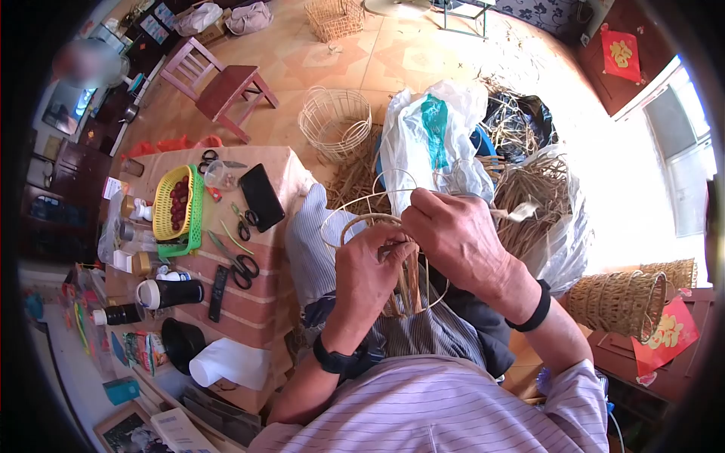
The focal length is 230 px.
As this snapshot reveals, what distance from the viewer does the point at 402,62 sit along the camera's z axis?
0.989m

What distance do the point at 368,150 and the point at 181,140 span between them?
92.5 cm

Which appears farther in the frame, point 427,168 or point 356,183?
point 356,183

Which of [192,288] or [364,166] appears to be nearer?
[192,288]

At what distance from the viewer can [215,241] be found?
1.660ft

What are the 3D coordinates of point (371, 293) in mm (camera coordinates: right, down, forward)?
(5, 73, 269)

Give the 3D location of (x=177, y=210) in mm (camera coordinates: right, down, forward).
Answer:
(-567, -63, 515)

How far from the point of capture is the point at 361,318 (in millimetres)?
270

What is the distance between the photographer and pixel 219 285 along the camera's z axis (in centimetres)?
47.3

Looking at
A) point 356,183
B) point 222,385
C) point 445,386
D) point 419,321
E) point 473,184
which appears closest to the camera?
point 445,386

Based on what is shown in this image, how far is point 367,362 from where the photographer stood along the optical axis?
0.292 meters

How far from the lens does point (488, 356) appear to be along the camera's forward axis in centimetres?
35.0

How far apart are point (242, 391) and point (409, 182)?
0.767 meters

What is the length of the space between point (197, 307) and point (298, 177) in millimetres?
465

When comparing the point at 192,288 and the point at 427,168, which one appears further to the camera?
the point at 427,168

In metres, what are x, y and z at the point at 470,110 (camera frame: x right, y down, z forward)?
(0.379, -0.449, 0.714)

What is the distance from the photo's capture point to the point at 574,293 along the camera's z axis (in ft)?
2.366

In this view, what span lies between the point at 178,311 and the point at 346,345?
1.910 ft

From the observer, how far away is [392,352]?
1.140 ft

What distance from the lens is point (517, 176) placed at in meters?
0.756

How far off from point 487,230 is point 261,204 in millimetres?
474

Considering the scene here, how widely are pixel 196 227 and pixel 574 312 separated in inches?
54.76

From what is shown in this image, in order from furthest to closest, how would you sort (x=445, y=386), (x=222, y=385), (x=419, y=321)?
(x=222, y=385) → (x=419, y=321) → (x=445, y=386)
